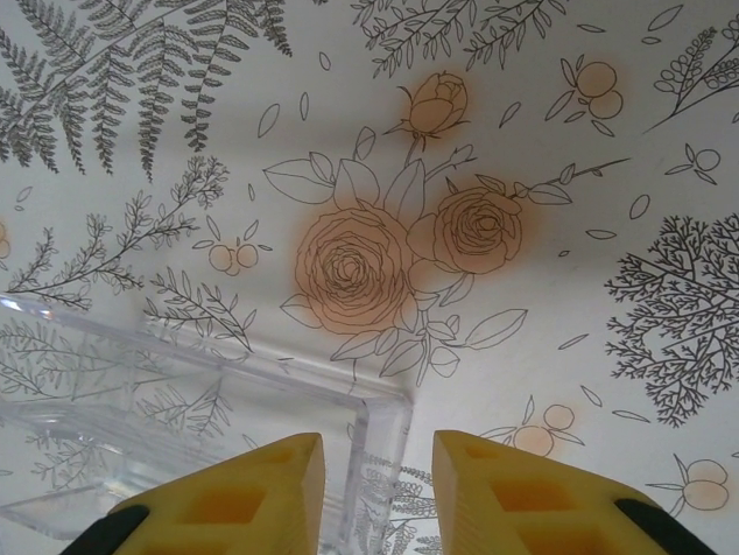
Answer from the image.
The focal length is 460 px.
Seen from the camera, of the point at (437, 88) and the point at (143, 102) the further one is the point at (143, 102).
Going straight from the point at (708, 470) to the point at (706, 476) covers 0.2 cm.
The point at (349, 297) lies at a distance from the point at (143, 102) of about 10.4 cm.
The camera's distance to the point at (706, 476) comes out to 12.7 cm.
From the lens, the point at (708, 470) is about 12.6 cm away.
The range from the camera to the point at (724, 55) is 11.8 cm.
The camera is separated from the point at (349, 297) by 15.0 cm.
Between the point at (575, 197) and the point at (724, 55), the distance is 5.1 cm.
